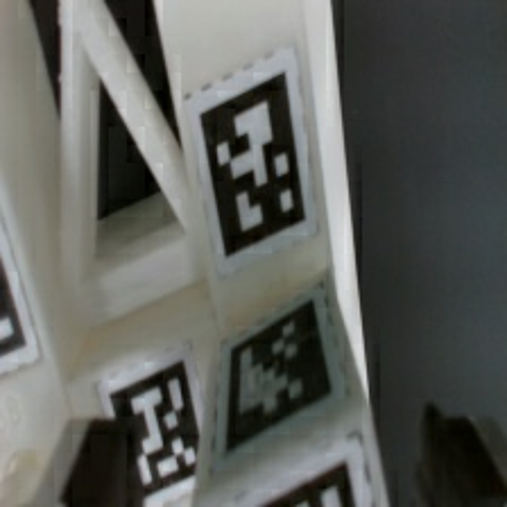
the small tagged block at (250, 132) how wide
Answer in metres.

0.026 m

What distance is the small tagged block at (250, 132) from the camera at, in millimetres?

84 mm

